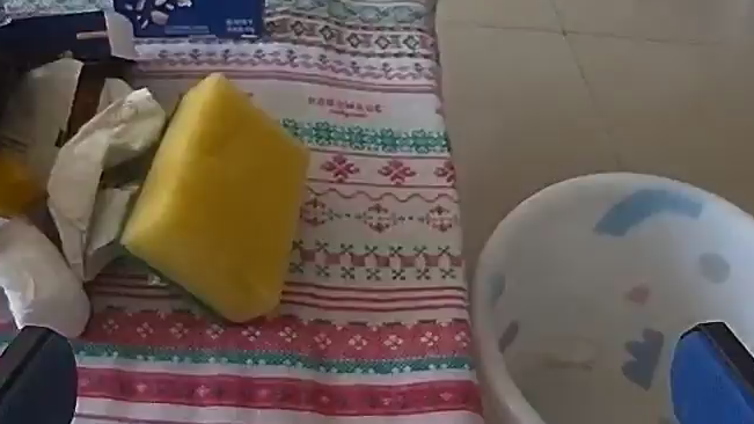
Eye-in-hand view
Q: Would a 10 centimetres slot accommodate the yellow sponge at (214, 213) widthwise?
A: Yes.
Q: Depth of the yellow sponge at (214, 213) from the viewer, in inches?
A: Approx. 10.0 inches.
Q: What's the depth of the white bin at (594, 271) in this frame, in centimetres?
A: Approx. 41.2 centimetres.
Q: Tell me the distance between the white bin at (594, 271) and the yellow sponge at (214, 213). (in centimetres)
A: Approx. 25.4 centimetres.
